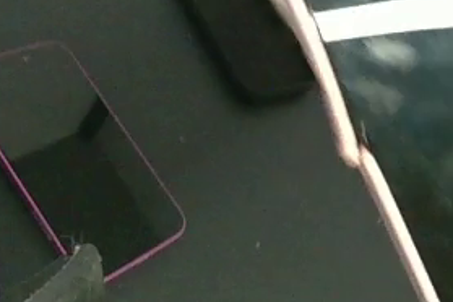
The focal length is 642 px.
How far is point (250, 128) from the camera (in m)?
0.455
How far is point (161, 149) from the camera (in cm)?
40.3
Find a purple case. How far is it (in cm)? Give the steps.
Location: (70, 163)
Edge pixels: (16, 189), (118, 118)
Apparent size = √((118 - 16)² + (189 - 118)²) = 124 px
True size ≈ 7.3 cm
Distance = focal length × true size / apparent size = 642 × 7.3 / 124 = 37.8 cm
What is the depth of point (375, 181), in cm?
17.0
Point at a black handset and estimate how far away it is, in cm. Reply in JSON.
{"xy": [236, 21], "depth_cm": 51.5}
